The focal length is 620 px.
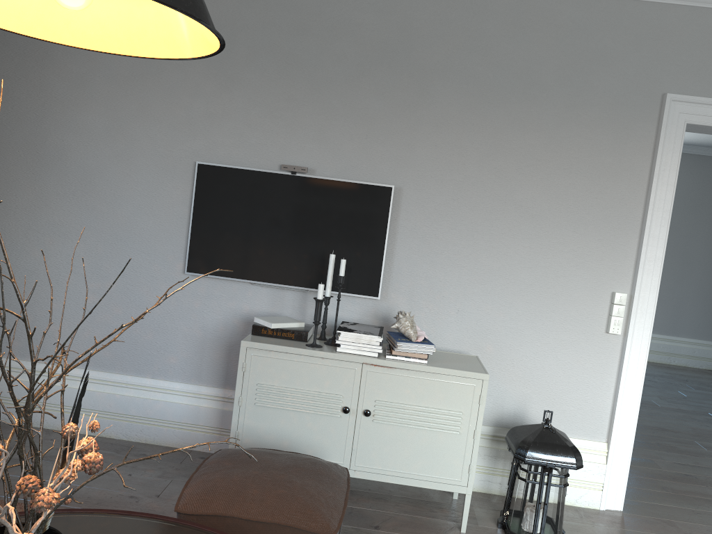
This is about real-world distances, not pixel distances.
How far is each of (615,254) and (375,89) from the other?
5.01 ft

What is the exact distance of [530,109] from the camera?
3.20m

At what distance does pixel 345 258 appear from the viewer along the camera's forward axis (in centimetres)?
328

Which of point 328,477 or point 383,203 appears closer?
point 328,477

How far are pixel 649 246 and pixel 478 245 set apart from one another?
2.88ft

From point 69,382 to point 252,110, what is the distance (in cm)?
182

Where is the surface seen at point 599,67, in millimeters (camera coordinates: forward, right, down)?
(3166, 1248, -1002)

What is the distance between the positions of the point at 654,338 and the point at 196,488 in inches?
283

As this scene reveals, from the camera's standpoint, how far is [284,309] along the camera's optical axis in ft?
11.0

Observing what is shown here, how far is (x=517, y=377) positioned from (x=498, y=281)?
20.8 inches

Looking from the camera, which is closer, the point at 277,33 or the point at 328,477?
the point at 328,477

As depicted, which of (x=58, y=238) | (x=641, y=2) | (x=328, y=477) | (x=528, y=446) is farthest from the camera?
(x=58, y=238)

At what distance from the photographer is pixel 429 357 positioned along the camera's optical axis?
2995 millimetres

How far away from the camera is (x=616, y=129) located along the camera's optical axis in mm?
3183

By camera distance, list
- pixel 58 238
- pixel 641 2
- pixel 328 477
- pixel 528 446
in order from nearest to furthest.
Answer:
pixel 328 477 < pixel 528 446 < pixel 641 2 < pixel 58 238

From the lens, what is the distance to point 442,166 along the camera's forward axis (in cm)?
325

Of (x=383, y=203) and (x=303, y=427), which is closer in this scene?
(x=303, y=427)

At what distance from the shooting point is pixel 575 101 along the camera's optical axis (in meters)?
3.19

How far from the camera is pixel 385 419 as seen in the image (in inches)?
112

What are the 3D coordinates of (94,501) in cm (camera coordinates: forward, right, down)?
(273, -115, 106)

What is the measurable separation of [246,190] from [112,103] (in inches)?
34.3

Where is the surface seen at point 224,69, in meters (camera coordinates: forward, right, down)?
(3.28, -0.70, -1.03)

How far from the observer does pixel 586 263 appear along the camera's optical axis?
3242 mm
